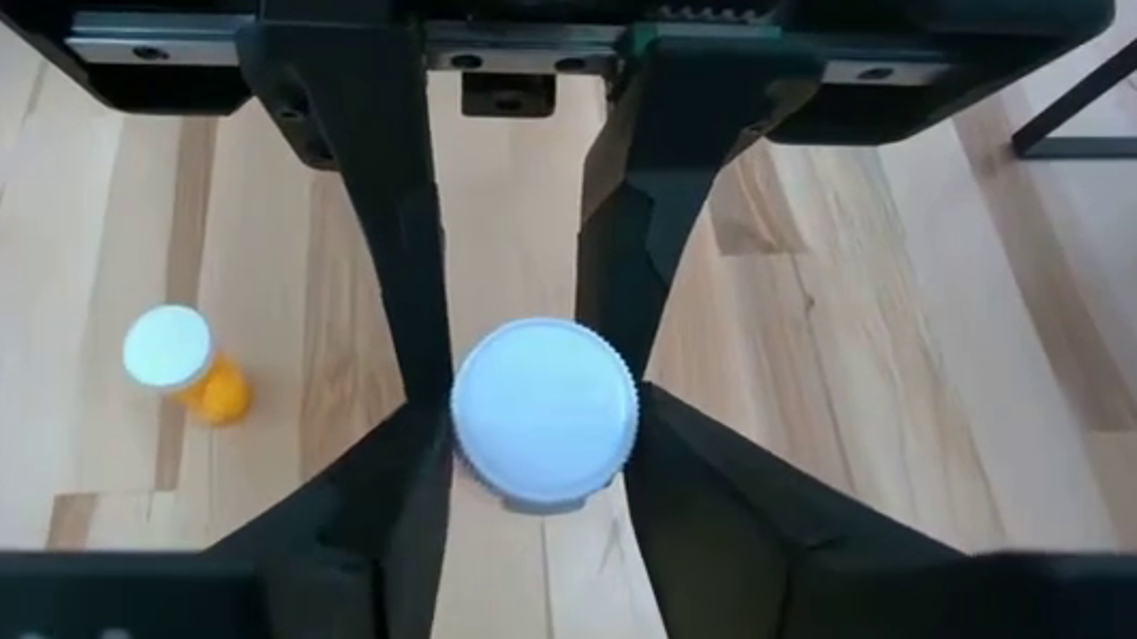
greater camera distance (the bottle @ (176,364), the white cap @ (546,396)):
the bottle
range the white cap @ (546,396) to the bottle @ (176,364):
6 inches
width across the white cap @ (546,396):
1 inch
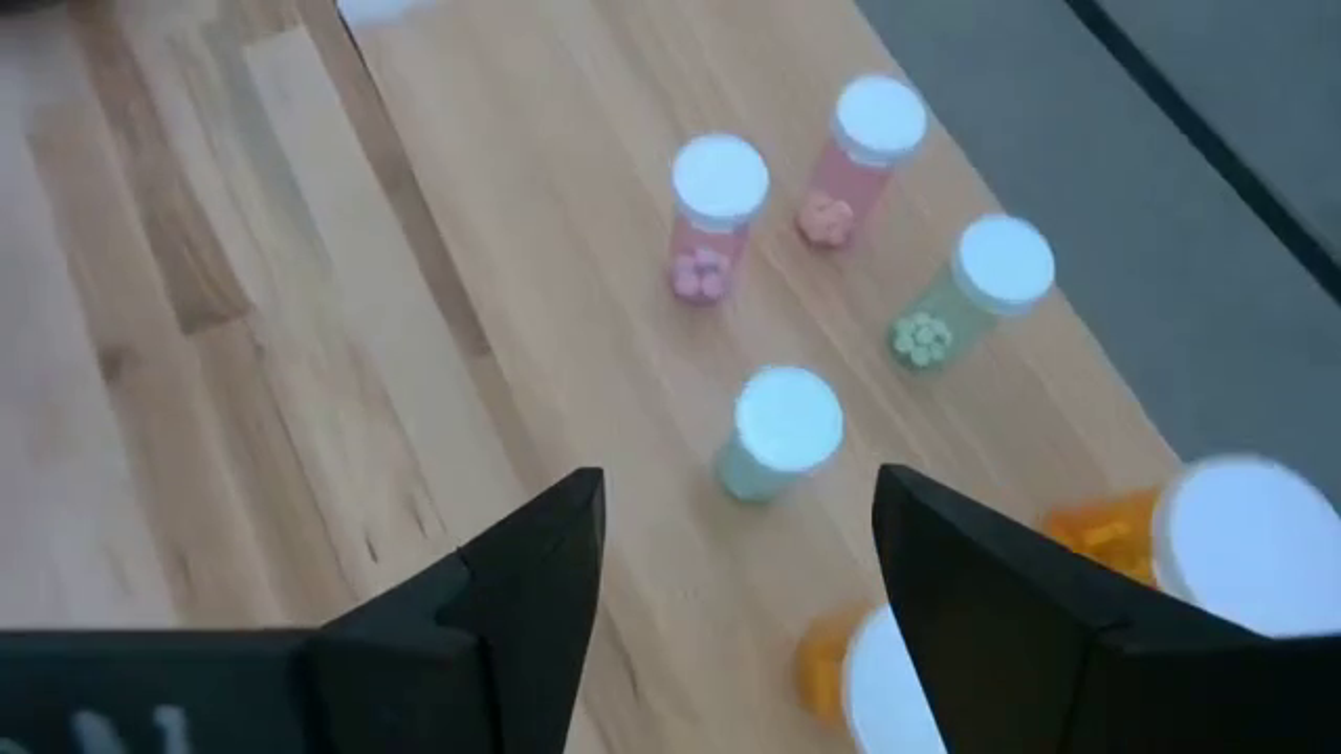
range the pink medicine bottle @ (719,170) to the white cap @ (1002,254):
3 inches
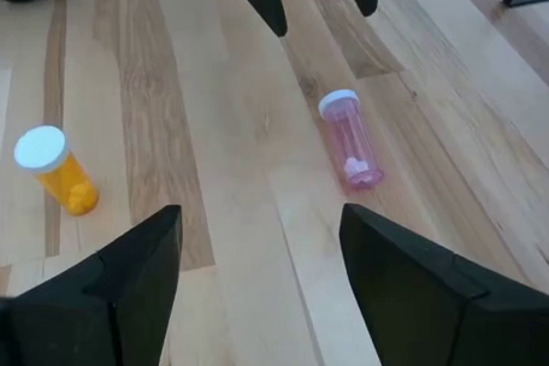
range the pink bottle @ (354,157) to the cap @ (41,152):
7 inches
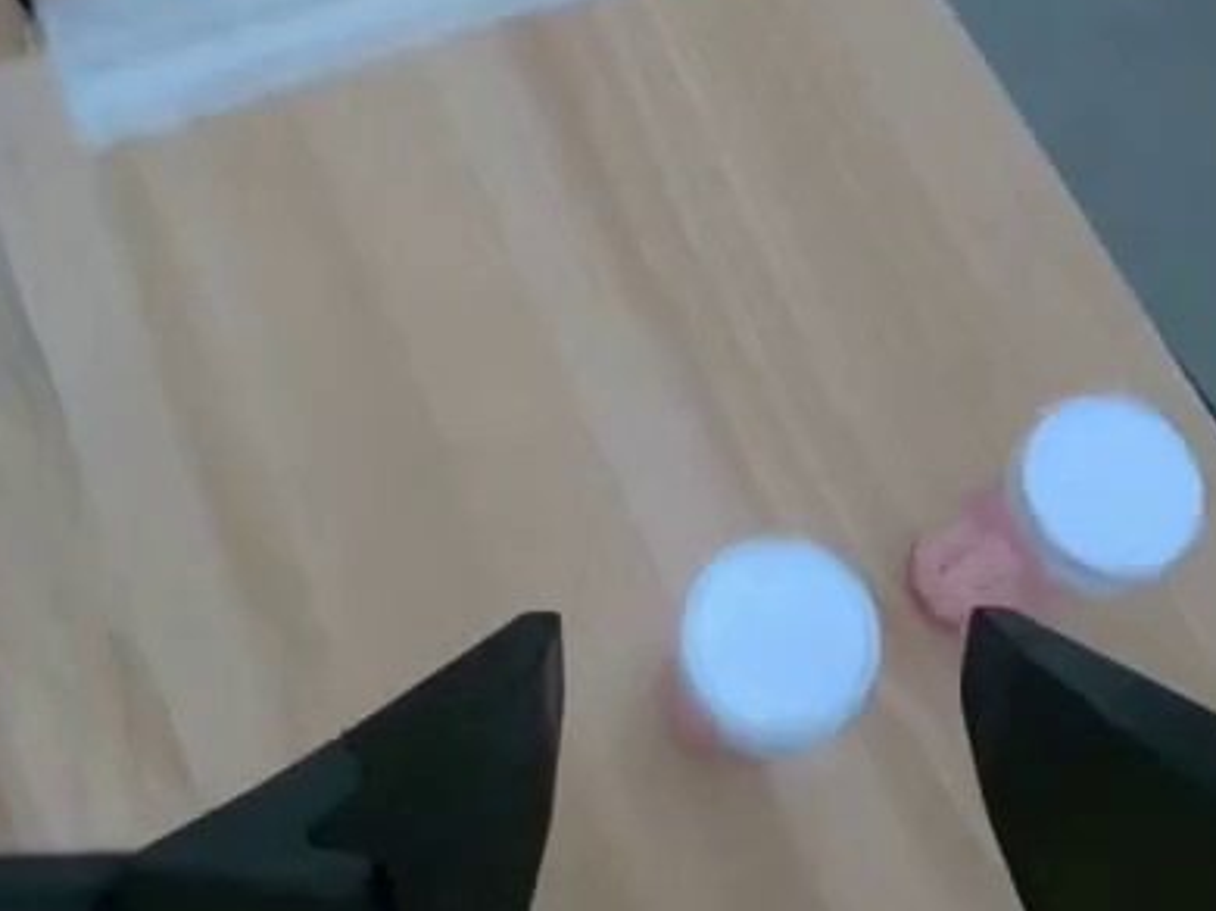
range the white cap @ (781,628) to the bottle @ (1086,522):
2 inches
